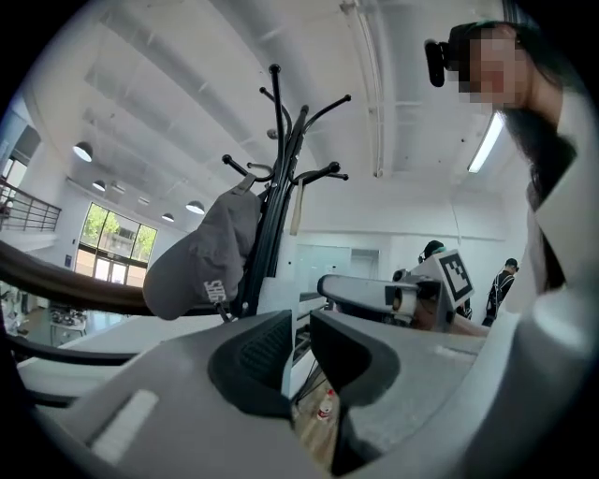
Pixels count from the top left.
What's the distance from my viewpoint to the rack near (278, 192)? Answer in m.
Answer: 0.280m
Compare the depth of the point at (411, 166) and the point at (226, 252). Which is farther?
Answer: the point at (411, 166)
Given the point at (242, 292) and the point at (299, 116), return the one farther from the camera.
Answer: the point at (299, 116)
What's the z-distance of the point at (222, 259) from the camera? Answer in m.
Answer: 0.170m
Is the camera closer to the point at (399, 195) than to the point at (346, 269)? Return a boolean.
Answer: true
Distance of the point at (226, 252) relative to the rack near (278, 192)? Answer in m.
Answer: 0.164m
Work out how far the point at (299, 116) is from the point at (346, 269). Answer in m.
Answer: 4.282m
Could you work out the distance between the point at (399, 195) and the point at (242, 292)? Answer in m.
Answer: 3.251m
